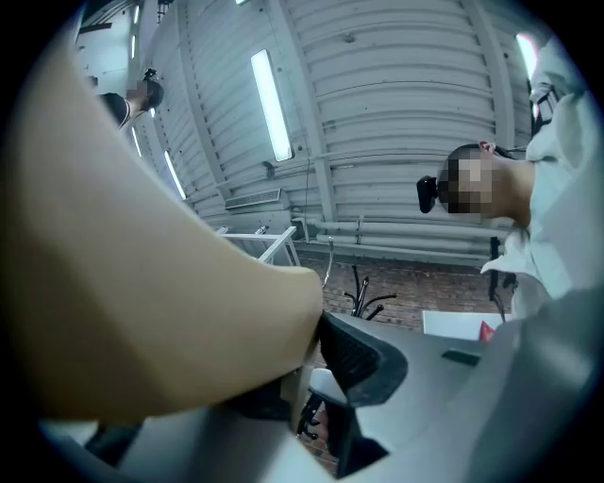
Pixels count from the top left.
The point at <346, 187> and the point at <424, 287> differ in depth, and the closer of them is the point at <424, 287>.
The camera is separated from the point at <352, 224> by 142 cm.
By my estimate, the point at <377, 245> is 140 cm from the camera.
